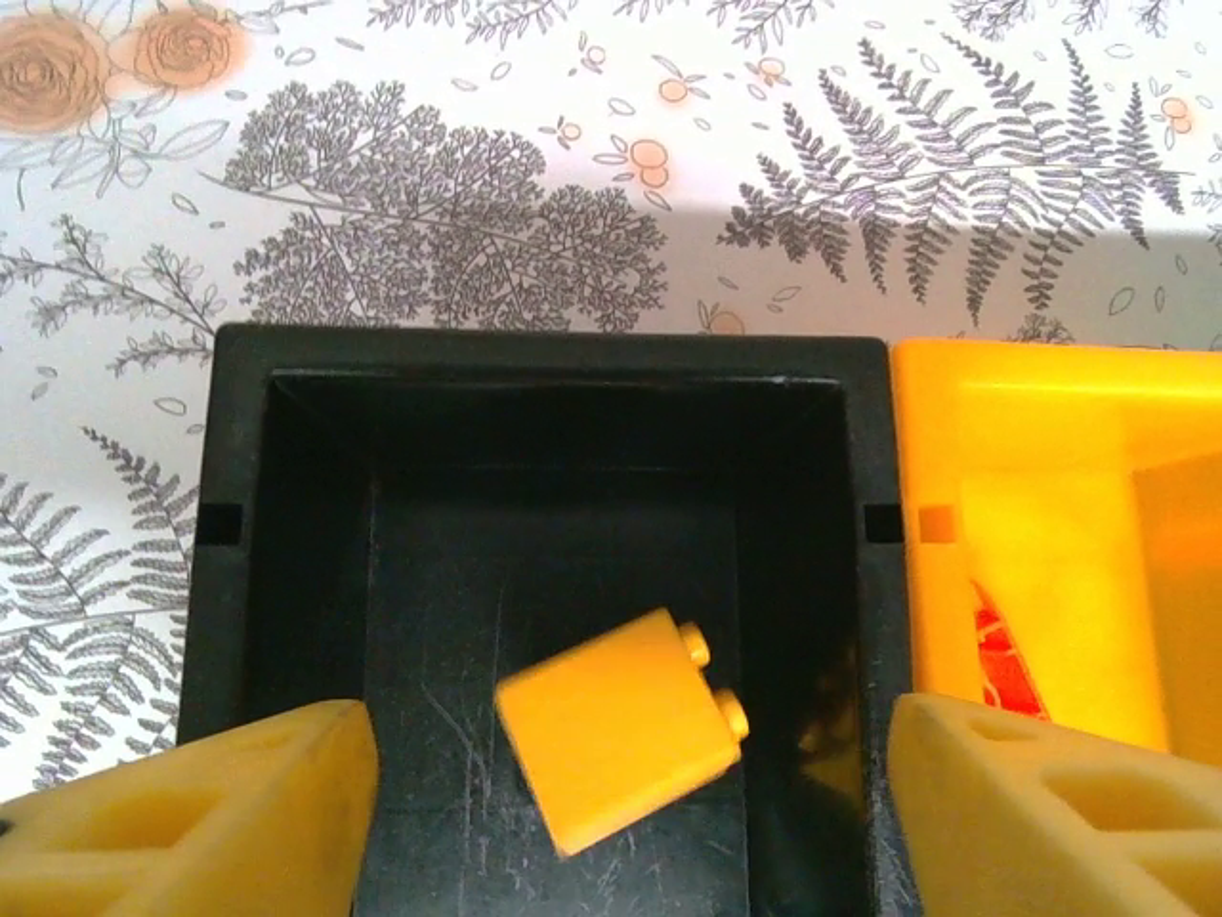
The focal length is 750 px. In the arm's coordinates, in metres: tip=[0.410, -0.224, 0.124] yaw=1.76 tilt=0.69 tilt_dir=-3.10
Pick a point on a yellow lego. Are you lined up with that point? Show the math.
Yellow lego: pixel (621, 726)
Going straight down, the gripper lands at: (589, 692)
Error right in the image ≈ 0.007 m
Error up in the image ≈ -0.007 m
Image right, in the arm's axes = (cos(yaw), sin(yaw)) = (cos(1.76), sin(1.76)) = (-0.188, 0.982)
Image up, in the arm's axes = (-sin(yaw), cos(yaw)) = (-0.982, -0.188)
Move = error right · image right + error up · image up = 0.007 · (-0.188, 0.982) + (-0.007) · (-0.982, -0.188) = (0.006, 0.008) m
Goal = tip + move = (0.410, -0.224) + (0.006, 0.008) = (0.416, -0.216) m
Length of the move = √(0.006² + 0.008²) = 0.010 m
Lined up (within 0.02 m)? 0.010 < 0.02, so yes
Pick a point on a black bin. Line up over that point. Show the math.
Black bin: pixel (554, 350)
Going straight down, the gripper lands at: (589, 692)
Error right in the image ≈ -0.010 m
Error up in the image ≈ 0.060 m
Image right, in the arm's axes = (cos(yaw), sin(yaw)) = (cos(1.76), sin(1.76)) = (-0.188, 0.982)
Image up, in the arm's axes = (-sin(yaw), cos(yaw)) = (-0.982, -0.188)
Move = error right · image right + error up · image up = -0.010 · (-0.188, 0.982) + 0.060 · (-0.982, -0.188) = (-0.057, -0.021) m
Goal = tip + move = (0.410, -0.224) + (-0.057, -0.021) = (0.353, -0.245) m
Length of the move = √((-0.057)² + (-0.021)²) = 0.061 m
Lined up before the move (within 0.02 m)? 0.061 ≥ 0.02, so no
